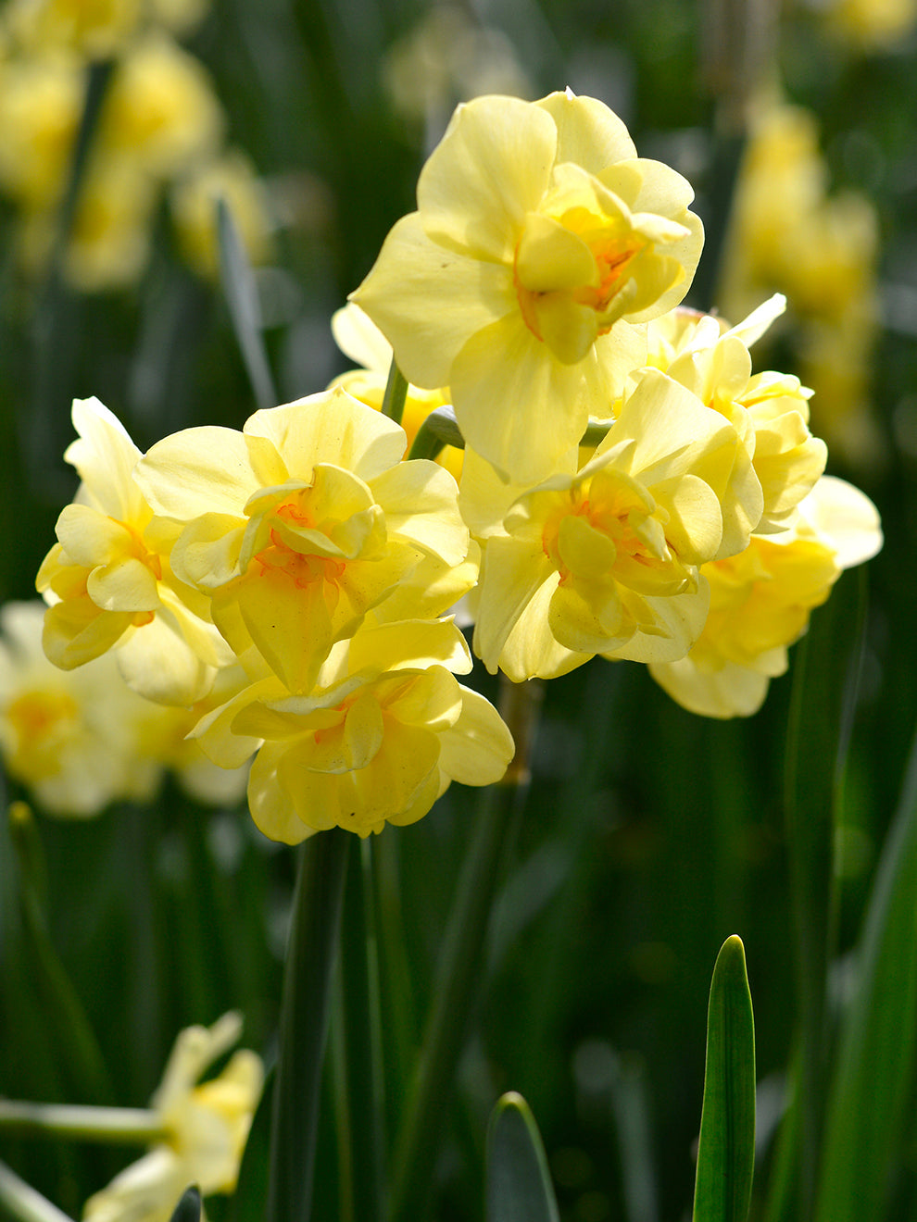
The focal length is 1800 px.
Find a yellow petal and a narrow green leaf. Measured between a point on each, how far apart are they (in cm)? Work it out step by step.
Yellow petal: at (432, 300), depth ≈ 19.0 cm
Narrow green leaf: at (820, 841), depth ≈ 24.3 cm
Gap across the image ≈ 8.2 cm
Depth gap = 24.3 - 19.0 = 5.3 cm
Total distance = √(gap across the image² + depth gap²) = √(8.2² + 5.3²) = 9.8 cm
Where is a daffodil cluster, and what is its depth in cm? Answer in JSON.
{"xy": [533, 520], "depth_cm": 18.8}
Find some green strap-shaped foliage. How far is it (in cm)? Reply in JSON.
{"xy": [244, 306], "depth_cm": 26.2}
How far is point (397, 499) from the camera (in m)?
0.190
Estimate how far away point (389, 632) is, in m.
0.190
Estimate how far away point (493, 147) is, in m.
0.189
